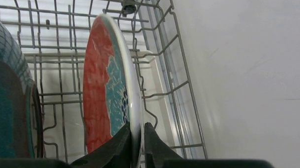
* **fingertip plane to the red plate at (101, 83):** 8.3 cm
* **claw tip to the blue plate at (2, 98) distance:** 9.7 cm
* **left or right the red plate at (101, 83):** Left
